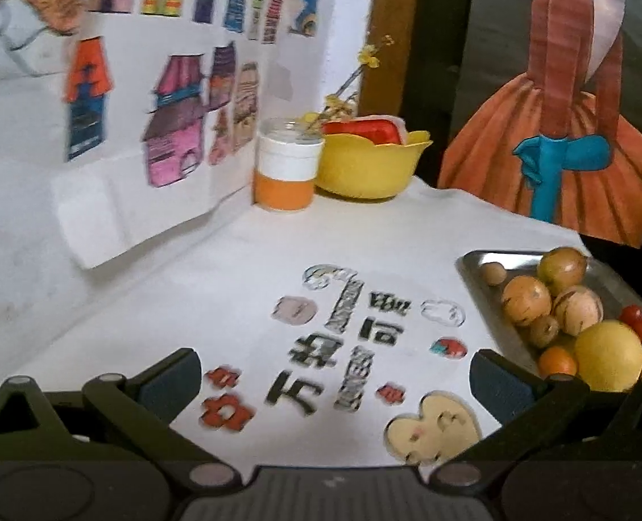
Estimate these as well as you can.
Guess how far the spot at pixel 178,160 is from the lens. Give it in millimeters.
344
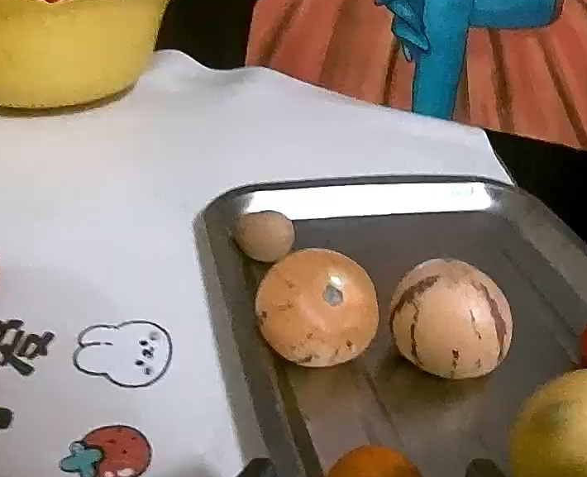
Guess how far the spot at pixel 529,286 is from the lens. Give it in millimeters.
302
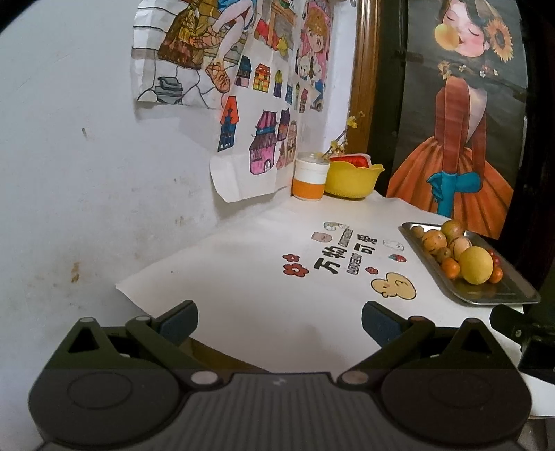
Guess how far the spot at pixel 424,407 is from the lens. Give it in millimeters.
43
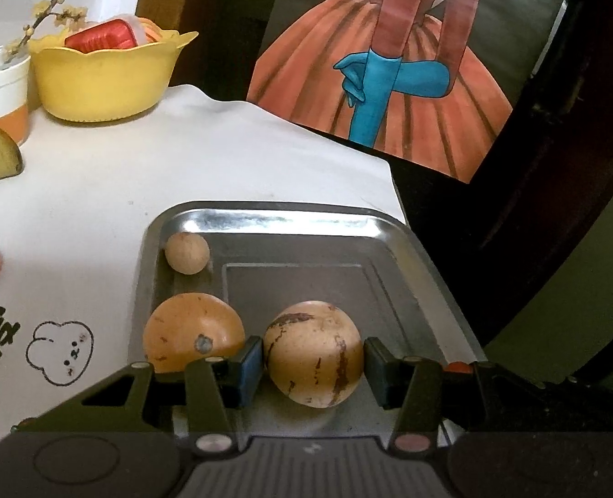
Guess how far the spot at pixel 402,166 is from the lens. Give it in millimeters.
782
